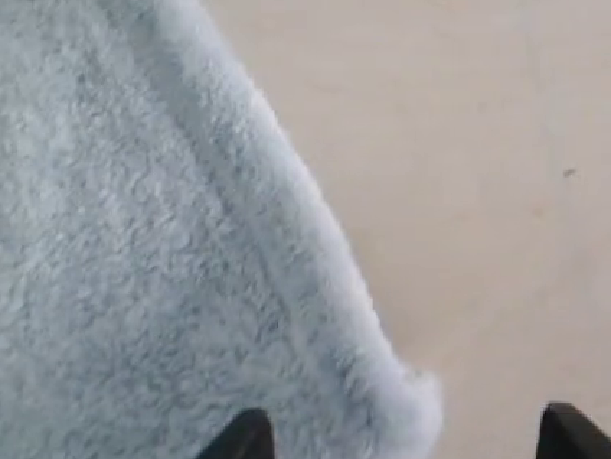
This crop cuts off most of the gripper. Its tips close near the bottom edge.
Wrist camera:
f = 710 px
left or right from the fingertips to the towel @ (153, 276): left
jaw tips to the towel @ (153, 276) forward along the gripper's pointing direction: 2.6 inches
